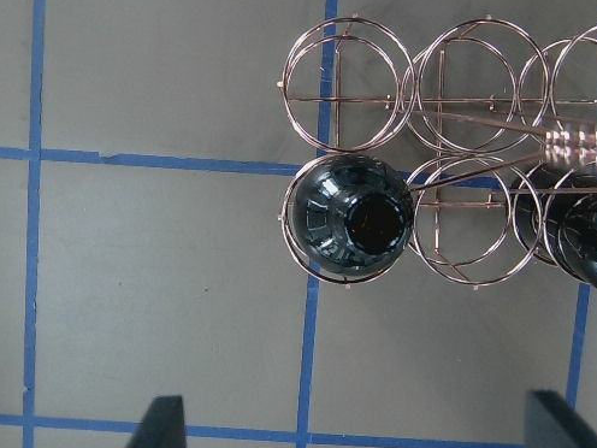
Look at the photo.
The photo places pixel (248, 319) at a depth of 19.5 in.
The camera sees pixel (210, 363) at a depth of 19.7 in.
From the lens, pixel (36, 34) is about 18.2 in away.
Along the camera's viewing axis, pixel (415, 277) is 19.1 in out.
